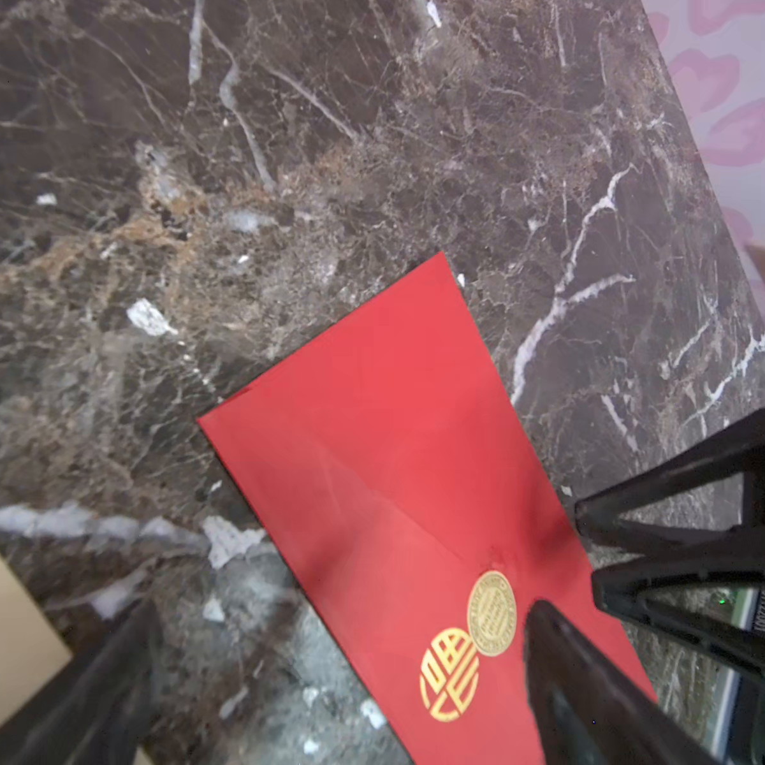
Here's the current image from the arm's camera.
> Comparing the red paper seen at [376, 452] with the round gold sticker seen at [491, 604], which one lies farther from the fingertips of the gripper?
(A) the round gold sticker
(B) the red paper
(A)
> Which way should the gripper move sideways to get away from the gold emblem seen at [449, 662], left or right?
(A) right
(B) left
(B)
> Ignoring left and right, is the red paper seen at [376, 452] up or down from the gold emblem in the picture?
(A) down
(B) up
(B)
